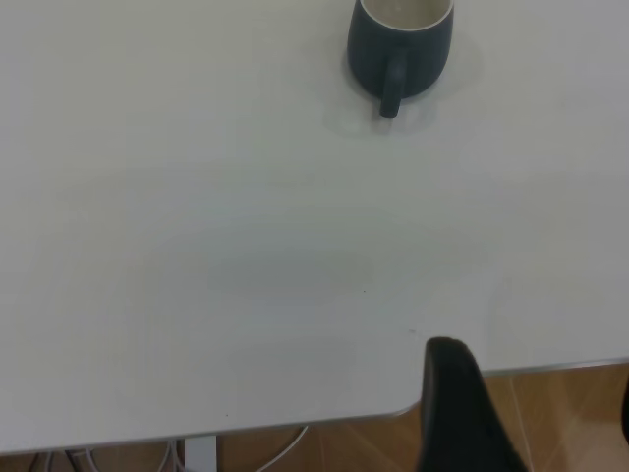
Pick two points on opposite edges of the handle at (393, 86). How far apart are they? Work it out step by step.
Real span ≈ 6.0 cm
Edges: (389, 117), (398, 51)
Span in the image = √((398 − 389)² + (117 − 51)²) = 67 px
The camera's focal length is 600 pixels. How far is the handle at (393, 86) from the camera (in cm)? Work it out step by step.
Depth = focal length × real span / span in the image = 600 × 6.0 / 67 = 53.7 cm
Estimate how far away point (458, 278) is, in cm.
48.9
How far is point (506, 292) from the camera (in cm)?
48.4
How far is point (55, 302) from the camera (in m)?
0.477
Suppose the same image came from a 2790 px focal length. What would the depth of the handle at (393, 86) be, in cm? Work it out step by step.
Depth = focal length × real span / span in the image = 2790 × 6.0 / 67 = 249.9 cm
